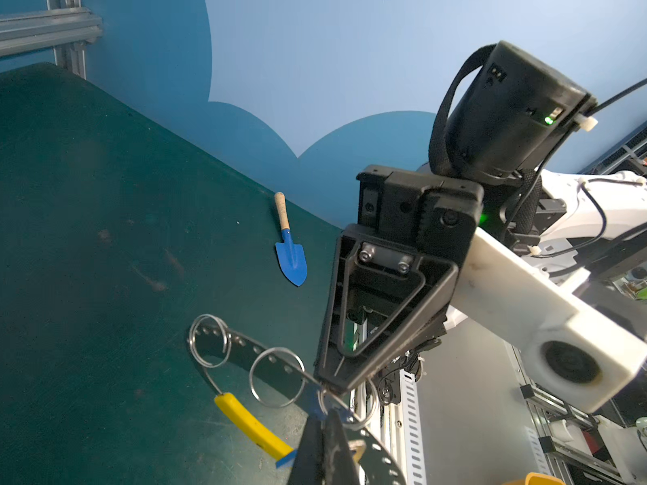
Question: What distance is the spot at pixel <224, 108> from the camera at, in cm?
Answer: around 59.4 cm

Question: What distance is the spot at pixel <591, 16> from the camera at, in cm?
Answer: around 45.8 cm

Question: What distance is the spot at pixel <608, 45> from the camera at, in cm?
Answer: around 47.6 cm

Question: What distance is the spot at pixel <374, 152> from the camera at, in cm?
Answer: around 61.8 cm

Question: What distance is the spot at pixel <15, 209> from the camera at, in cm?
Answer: around 35.2 cm

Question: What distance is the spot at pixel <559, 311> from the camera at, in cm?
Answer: around 12.4 cm

